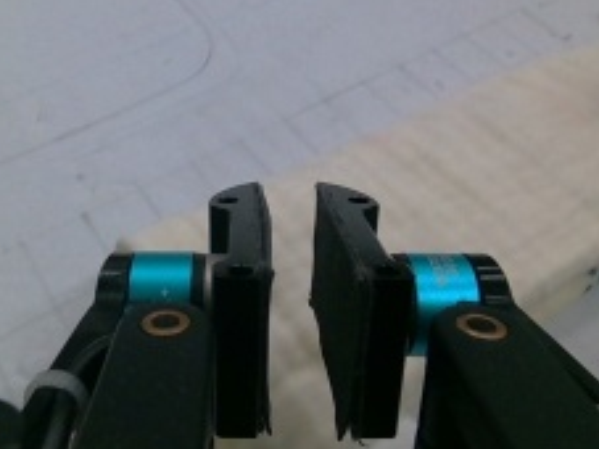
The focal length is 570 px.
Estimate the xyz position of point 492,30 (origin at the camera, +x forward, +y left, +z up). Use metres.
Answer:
(0.259, -0.083, 0.085)

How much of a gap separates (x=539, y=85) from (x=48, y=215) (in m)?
0.19

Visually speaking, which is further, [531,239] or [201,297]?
[531,239]

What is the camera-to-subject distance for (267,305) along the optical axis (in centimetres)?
7.7

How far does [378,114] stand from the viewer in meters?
0.22

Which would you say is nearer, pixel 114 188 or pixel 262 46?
pixel 114 188

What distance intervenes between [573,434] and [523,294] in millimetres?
124

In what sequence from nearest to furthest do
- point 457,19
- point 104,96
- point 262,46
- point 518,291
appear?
point 518,291 < point 104,96 < point 262,46 < point 457,19

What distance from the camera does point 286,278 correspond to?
6.39 inches

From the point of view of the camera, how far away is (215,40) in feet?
0.73

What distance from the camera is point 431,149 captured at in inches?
7.94

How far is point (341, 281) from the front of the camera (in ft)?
0.28

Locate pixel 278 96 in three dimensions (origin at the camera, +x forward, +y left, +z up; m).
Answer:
(0.212, 0.008, 0.048)

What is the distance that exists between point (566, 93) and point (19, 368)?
0.21 m

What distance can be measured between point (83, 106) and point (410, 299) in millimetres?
155

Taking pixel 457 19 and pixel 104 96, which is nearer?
pixel 104 96

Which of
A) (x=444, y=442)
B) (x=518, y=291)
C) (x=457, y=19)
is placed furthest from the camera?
(x=457, y=19)

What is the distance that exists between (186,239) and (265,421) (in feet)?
0.30

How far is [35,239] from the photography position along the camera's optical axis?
0.16 metres

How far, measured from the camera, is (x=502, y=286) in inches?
3.27

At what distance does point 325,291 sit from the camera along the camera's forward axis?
9.7cm

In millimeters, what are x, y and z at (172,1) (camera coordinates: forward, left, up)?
(234, 54, 94)

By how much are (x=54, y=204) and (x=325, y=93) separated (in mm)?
107
